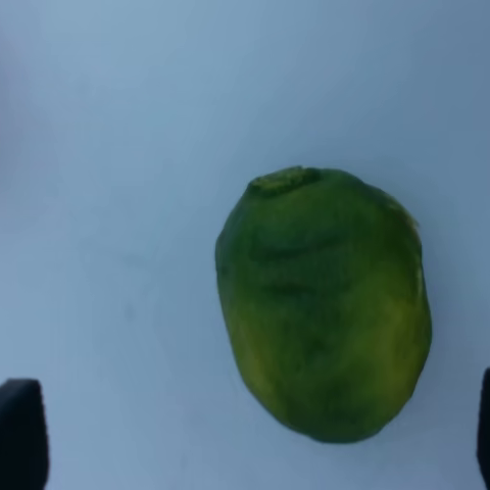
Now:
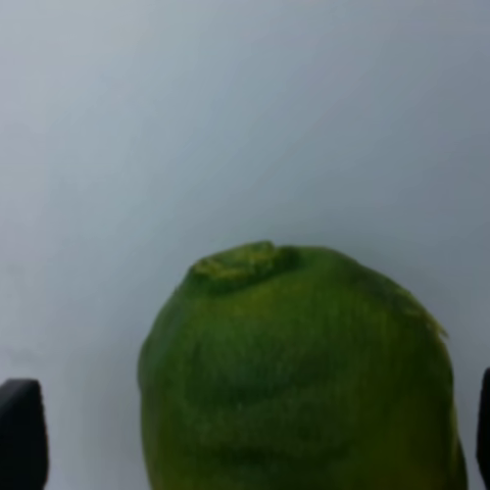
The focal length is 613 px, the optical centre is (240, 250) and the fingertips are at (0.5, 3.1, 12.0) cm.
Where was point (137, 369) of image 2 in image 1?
[215, 253]
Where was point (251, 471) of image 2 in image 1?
[290, 299]
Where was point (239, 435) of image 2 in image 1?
[282, 276]
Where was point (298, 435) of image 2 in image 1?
[318, 276]
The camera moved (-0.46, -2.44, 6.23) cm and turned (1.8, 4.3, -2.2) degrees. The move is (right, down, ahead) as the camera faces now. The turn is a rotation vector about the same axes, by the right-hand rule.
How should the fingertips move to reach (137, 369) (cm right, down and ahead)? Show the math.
Same point in image 1: (215, 253)
Lens distortion: small
Corrected for the turn = (215, 253) rotated by (-1.8, -4.3, 2.2) degrees = (168, 270)
Shift in y = 270 - 369 = -99 px
Pixels from centre = 270 - 250 = 20 px
Depth = (focal length * move down - pixels from centre * move ahead) / shift = (613 * (-2.44) - 20 * 6.23) / (-99) = (-1495.72 - 124.6) / (-99) = -1620.32 / (-99) = 16.4 cm
Right of the camera = (x - centre x) * depth / focal length = (137 - 240) * 16.4 / 613 = -2.8 cm
Down from the camera = (y - centre y) * depth / focal length = (369 - 250) * 16.4 / 613 = 3.2 cm
Offset = (right, down, depth) - fingertips = (-2.8, 3.2, 16.4) - (0.5, 3.1, 12.0) = (-3.3, 0.1, 4.4) cm
Would the fingertips close on that exact spot? no
